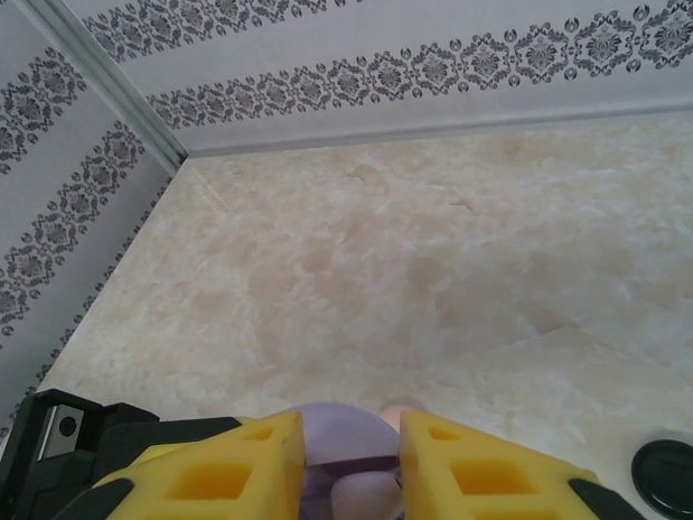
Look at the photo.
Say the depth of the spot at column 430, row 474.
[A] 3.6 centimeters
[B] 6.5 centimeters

B

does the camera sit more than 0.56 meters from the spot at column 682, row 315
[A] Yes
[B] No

B

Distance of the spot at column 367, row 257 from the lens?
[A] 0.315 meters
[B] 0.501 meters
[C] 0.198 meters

B

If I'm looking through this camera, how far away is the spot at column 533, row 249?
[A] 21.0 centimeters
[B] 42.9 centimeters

B

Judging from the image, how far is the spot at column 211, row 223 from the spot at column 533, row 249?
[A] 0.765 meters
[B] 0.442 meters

B

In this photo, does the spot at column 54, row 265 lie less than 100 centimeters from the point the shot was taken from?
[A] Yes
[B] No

A

